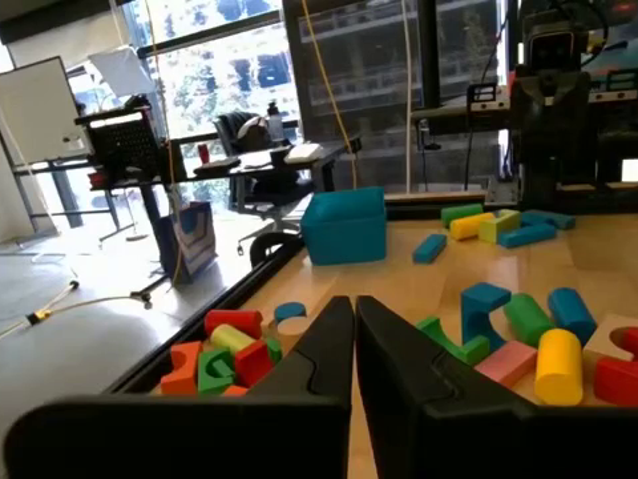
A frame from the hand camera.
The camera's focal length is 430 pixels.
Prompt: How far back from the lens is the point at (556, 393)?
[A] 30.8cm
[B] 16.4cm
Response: A

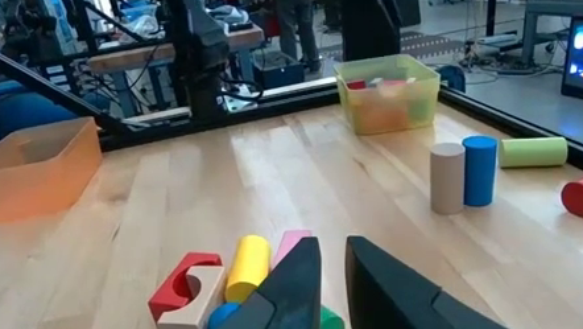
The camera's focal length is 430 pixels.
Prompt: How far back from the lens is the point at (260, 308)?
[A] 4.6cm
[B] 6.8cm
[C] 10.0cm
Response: B

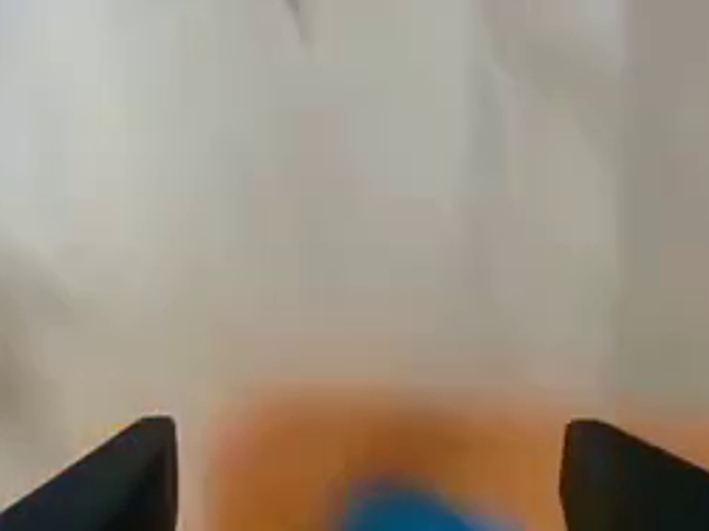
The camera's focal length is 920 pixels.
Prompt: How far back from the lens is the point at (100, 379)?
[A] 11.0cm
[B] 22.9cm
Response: B

